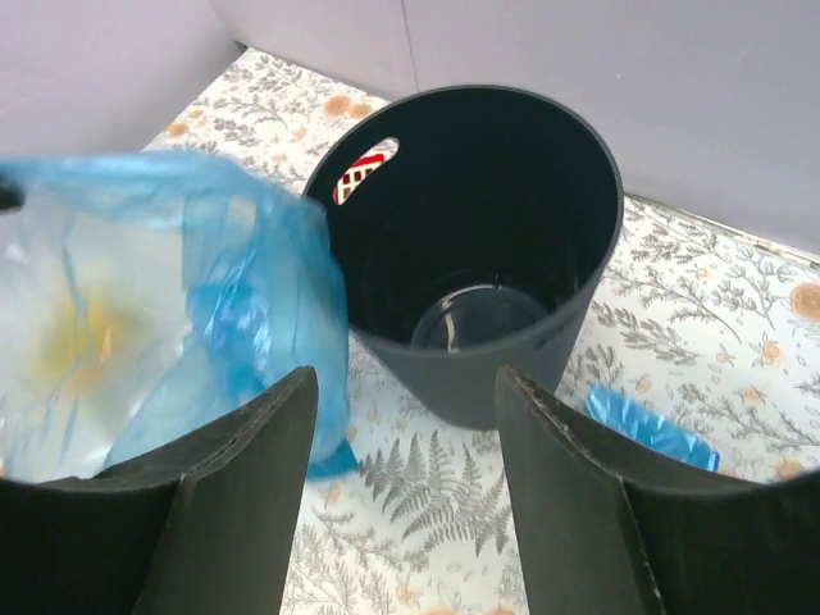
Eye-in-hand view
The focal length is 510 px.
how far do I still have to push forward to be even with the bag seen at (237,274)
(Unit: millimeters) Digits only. 107
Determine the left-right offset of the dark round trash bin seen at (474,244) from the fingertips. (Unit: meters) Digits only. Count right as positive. +0.060
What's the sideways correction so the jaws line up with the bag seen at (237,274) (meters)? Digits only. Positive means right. -0.092
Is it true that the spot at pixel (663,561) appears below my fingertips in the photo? yes
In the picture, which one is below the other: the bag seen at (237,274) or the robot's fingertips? the robot's fingertips
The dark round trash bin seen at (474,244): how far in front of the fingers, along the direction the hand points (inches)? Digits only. 10.7
